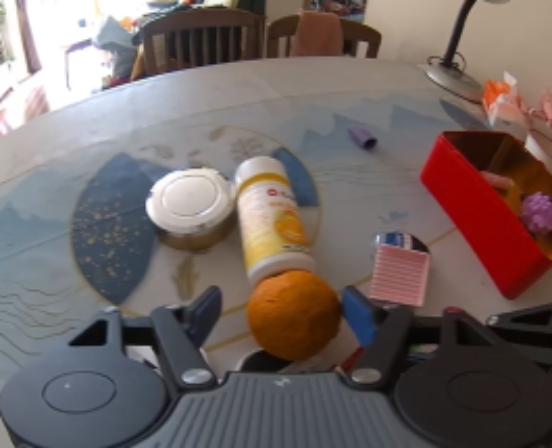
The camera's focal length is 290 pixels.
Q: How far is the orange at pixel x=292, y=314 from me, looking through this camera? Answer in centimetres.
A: Around 14 centimetres.
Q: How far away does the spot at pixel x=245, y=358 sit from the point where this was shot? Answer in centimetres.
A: It's 17 centimetres away.
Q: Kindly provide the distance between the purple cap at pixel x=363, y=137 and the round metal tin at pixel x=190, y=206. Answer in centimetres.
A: Around 22 centimetres, point to point.
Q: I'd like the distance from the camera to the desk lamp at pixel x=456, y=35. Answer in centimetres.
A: I'd say 49 centimetres.
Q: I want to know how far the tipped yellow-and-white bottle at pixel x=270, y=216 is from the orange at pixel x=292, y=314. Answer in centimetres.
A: It's about 7 centimetres.
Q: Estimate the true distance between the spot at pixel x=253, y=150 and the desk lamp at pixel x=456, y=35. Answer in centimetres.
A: About 64 centimetres.
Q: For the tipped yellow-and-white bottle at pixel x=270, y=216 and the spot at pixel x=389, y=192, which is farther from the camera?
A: The spot at pixel x=389, y=192, I'd say.
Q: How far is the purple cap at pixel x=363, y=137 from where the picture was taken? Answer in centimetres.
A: Close to 32 centimetres.
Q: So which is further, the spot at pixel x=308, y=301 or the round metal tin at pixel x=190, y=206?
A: Looks like the round metal tin at pixel x=190, y=206.
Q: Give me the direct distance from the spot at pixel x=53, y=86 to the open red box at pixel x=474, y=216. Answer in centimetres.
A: Close to 388 centimetres.
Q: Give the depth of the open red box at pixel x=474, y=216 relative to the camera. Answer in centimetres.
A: It's about 23 centimetres away.
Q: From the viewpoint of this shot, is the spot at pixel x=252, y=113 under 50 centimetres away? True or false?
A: True
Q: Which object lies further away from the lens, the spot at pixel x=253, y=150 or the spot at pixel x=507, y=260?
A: The spot at pixel x=253, y=150 is deeper.
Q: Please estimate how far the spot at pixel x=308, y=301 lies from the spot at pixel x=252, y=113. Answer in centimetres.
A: I'd say 29 centimetres.
